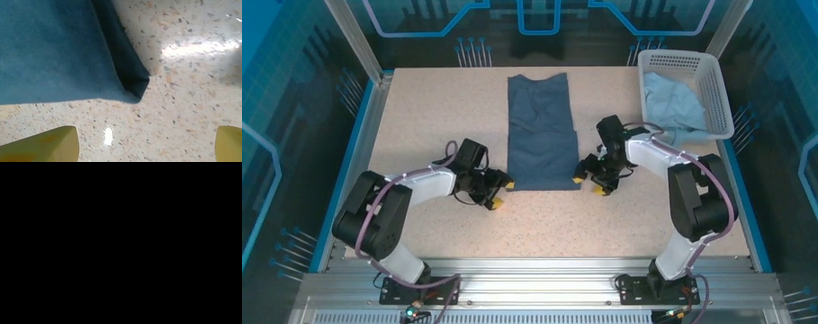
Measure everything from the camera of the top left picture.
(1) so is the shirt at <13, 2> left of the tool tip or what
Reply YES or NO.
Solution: YES
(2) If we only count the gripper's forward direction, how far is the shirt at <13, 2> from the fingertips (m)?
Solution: 0.034
